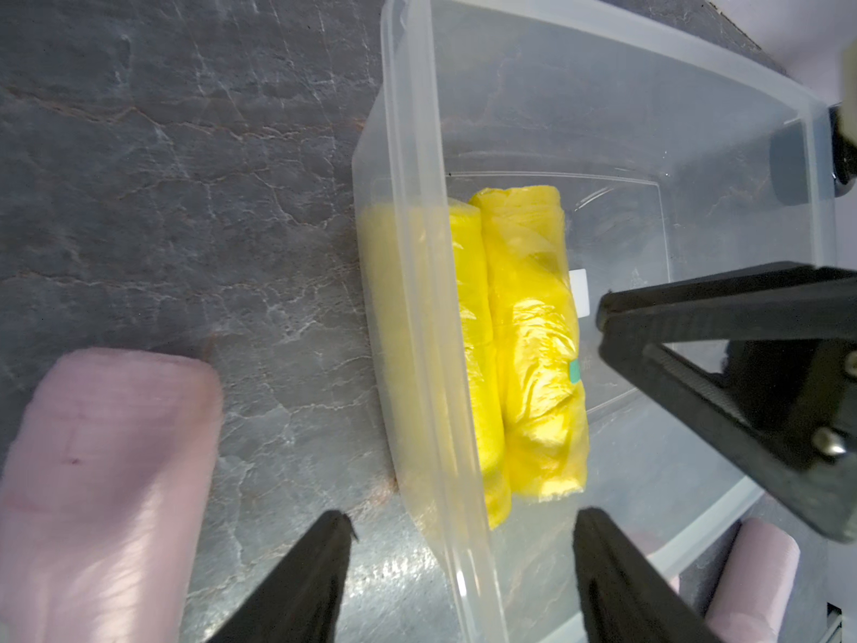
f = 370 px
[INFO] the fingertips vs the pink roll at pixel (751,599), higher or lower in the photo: higher
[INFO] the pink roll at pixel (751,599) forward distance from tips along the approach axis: 0.12 meters
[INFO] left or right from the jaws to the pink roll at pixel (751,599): right
